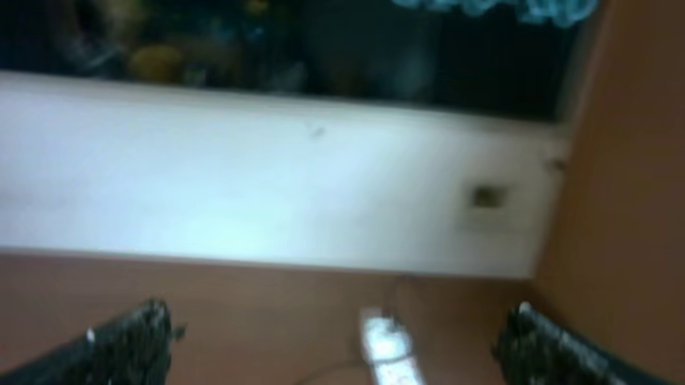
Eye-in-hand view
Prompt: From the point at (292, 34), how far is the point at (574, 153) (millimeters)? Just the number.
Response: 620

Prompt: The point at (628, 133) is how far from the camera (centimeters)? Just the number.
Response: 58.6

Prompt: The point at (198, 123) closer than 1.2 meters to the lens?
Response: Yes.

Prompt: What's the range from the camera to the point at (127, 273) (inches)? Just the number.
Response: 29.2

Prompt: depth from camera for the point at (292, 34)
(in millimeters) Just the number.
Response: 684

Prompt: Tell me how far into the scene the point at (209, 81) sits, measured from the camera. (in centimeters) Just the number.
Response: 69.8

